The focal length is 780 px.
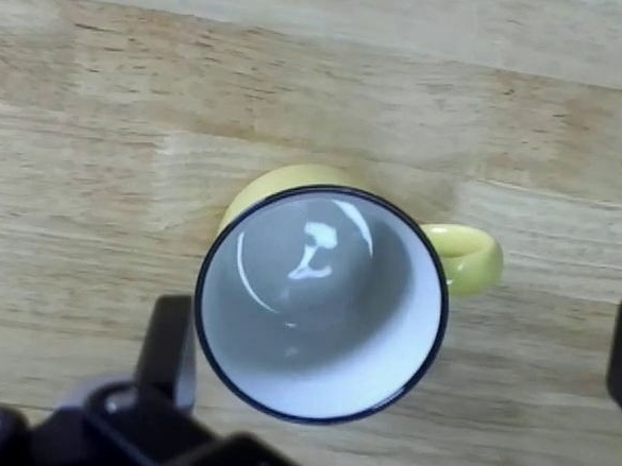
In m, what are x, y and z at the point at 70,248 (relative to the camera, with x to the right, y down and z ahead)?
(-0.116, 0.008, 0.369)

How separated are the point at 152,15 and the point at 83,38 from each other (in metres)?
0.03

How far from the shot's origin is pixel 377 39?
35.7 centimetres

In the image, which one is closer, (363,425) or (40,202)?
(40,202)

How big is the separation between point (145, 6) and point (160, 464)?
0.29 metres

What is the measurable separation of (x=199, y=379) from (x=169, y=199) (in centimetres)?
9.4

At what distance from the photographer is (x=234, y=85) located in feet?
1.17

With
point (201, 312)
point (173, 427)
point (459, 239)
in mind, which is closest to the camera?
point (173, 427)

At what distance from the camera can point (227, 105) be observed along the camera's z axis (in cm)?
35.8

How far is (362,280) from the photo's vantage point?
37.2 centimetres

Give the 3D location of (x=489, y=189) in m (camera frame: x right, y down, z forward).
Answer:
(0.085, -0.021, 0.378)

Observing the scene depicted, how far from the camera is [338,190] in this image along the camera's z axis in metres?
0.28

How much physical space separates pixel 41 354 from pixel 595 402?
283mm

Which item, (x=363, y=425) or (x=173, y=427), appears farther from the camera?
(x=363, y=425)

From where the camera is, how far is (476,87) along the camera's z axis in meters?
0.37

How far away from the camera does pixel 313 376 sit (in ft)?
1.09

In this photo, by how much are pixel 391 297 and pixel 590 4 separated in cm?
16.1

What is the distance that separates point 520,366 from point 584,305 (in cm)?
4.4

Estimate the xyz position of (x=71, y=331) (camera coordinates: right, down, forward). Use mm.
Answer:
(-119, 49, 379)

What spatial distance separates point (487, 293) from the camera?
1.285ft

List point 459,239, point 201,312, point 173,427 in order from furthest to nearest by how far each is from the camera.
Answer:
point 459,239, point 201,312, point 173,427

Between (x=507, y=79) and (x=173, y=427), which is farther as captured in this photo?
(x=507, y=79)

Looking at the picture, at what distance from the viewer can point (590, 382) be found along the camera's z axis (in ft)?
1.34
